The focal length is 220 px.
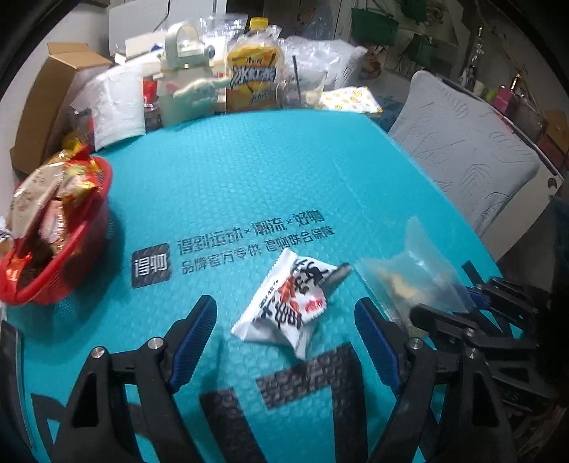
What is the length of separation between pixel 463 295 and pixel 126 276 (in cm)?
27.3

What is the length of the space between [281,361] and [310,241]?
103 mm

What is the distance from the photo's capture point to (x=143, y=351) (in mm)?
63

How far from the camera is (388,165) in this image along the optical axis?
28.3 centimetres

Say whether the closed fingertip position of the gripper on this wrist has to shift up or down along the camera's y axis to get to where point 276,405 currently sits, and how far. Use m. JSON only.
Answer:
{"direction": "down", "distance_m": 0.067}

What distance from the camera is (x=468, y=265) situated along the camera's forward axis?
0.634 ft

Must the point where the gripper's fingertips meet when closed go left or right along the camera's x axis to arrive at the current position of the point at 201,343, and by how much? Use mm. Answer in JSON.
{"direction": "left", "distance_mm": 38}

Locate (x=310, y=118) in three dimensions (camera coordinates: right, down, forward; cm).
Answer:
(4.6, -20.6, 32.4)

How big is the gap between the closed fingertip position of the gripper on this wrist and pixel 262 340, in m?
0.034

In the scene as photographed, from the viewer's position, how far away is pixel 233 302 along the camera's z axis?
0.149 metres

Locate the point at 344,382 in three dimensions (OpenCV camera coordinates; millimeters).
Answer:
(41, 94, 120)

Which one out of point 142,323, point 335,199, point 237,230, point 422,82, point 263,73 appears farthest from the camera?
point 422,82

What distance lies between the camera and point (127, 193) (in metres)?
0.198

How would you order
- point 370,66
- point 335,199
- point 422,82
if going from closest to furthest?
point 335,199, point 422,82, point 370,66

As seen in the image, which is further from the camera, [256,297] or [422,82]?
[422,82]

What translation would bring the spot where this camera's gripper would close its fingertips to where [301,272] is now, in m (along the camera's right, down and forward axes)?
(0.011, -0.016, 0.003)

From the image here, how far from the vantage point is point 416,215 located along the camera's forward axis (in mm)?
230

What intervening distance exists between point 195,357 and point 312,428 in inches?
3.54

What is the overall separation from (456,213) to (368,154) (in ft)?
0.529

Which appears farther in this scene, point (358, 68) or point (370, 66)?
point (370, 66)

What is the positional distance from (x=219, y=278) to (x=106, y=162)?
0.164 metres

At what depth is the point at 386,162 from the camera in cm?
28.7

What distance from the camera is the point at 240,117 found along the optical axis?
295 millimetres

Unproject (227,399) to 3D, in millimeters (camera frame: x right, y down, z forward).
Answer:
(-35, 98, 107)

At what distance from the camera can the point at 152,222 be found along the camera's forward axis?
182 millimetres

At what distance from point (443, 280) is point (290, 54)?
1.241ft

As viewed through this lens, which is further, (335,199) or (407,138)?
(407,138)
